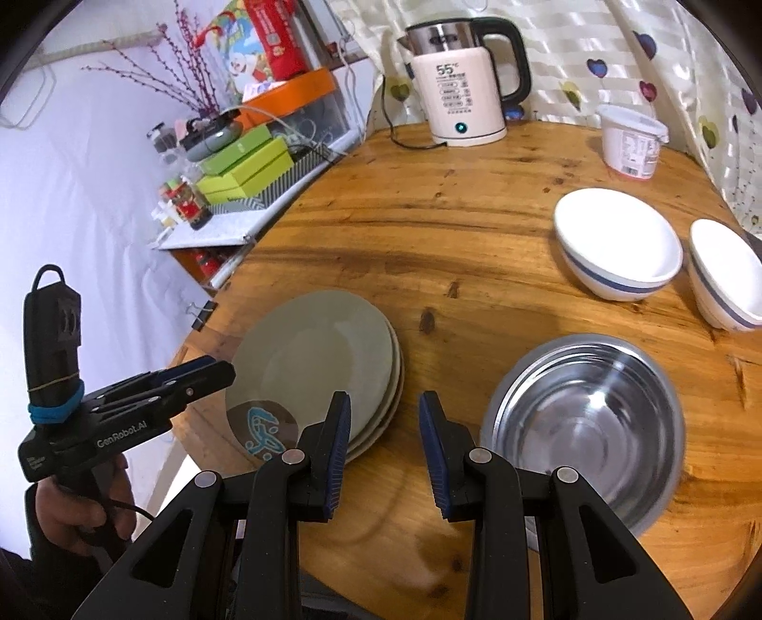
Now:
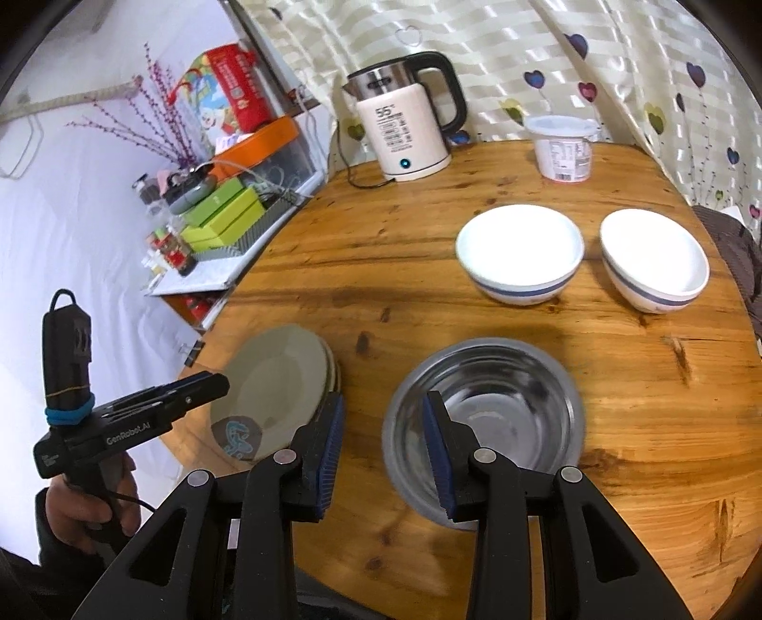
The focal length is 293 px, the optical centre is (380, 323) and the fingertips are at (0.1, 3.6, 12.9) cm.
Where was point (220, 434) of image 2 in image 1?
[239, 426]
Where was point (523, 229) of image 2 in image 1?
[617, 216]
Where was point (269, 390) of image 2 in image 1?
[305, 370]
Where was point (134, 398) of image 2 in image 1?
[128, 386]
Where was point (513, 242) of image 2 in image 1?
[606, 229]
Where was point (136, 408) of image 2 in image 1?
[130, 404]
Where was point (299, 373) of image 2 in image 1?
[347, 351]
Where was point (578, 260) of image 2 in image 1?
[678, 262]
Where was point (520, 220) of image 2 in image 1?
[614, 207]
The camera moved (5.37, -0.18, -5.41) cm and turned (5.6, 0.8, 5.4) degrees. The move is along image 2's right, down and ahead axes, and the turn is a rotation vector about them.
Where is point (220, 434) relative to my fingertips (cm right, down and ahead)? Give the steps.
Match in image 1: (239, 426)
Lens distortion: too large to triangulate
Depth ≈ 24.4 cm
Right of the camera ≈ -15.8 cm
Down from the camera ≈ 11.0 cm
Offset = (right, down, depth) - fingertips = (-15.8, 11.0, 24.4) - (0.1, 3.6, 12.9) = (-15.9, 7.4, 11.5) cm
Between the fingers? no
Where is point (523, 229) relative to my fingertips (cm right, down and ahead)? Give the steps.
Match in image 1: (617, 216)
Lens distortion: too large to triangulate
Depth ≈ 24.1 cm
Right of the camera ≈ 13.4 cm
Down from the camera ≈ -8.8 cm
Offset = (right, down, depth) - fingertips = (13.4, -8.8, 24.1) - (0.1, 3.6, 12.9) = (13.3, -12.4, 11.2) cm
Between the fingers? no
